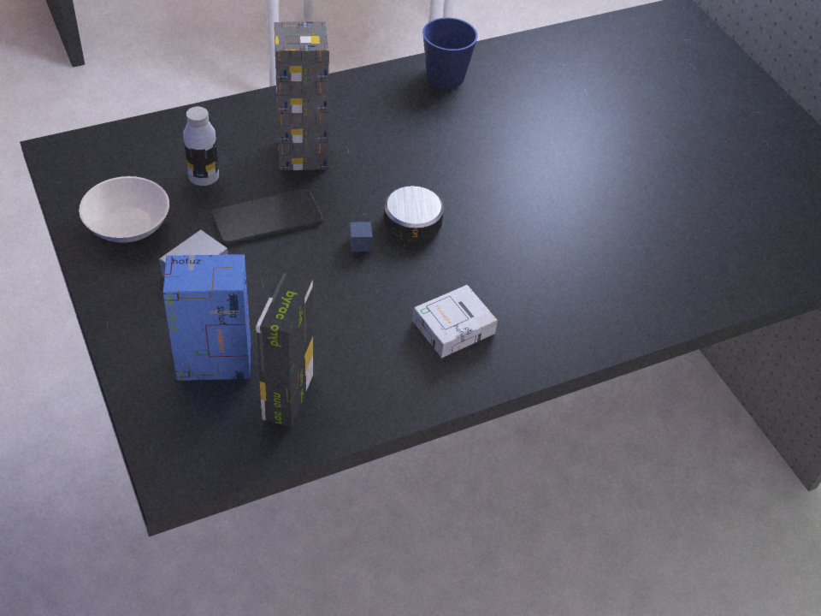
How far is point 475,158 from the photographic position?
1701 millimetres

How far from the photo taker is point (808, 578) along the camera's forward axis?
1.990 m

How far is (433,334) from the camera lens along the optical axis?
1435mm

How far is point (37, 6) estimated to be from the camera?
9.760 feet

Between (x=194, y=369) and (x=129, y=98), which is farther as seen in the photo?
(x=129, y=98)

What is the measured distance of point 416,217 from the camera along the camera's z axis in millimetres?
1558

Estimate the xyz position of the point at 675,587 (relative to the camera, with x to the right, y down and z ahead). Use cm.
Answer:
(47.0, 49.5, 196.2)

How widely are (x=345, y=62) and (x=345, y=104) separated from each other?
117.7cm

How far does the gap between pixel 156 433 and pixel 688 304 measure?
28.97 inches

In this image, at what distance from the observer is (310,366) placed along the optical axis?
4.515 feet

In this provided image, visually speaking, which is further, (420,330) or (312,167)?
(312,167)

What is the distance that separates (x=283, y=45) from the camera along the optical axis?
1501mm

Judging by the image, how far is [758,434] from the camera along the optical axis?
7.198ft

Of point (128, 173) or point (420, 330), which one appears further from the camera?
point (128, 173)

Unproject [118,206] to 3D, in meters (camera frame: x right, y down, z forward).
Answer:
(-0.416, -0.144, 1.575)

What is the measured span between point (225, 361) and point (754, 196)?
2.791 feet

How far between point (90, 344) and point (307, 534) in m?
0.708
